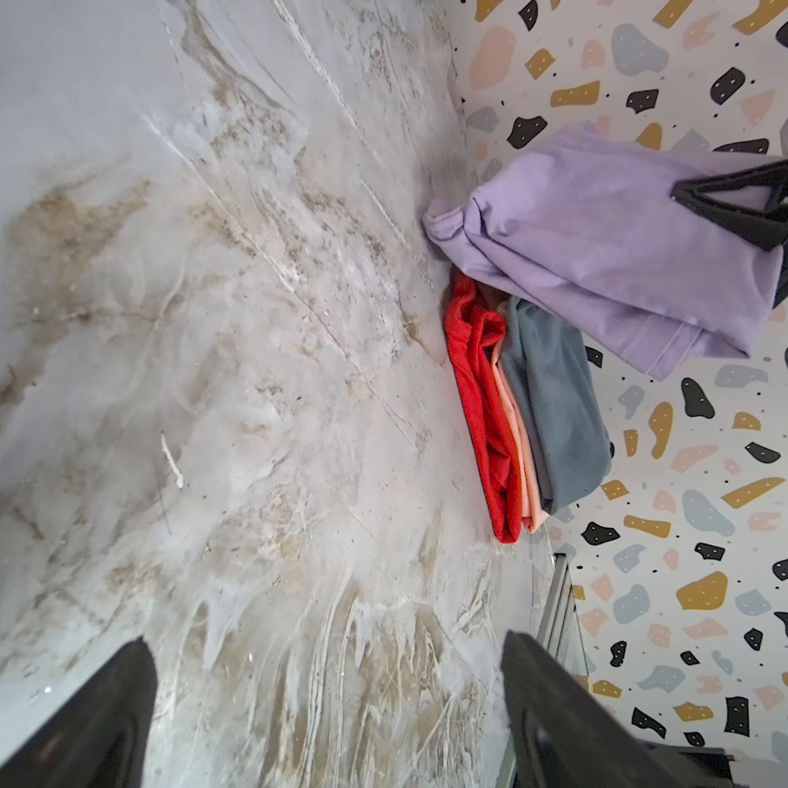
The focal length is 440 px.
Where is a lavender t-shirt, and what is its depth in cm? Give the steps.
Position in the image: (573, 231)
Endpoints: (585, 332), (620, 142)
Span in pixels = sqrt((620 - 585)**2 + (332 - 142)**2) = 193 px
Real span ~ 15.3 cm
Depth = focal length * real span / span in pixels = 440 * 15.3 / 193 = 34.9 cm
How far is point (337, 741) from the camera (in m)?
0.199
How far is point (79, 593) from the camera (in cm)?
12.3
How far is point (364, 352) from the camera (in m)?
0.262
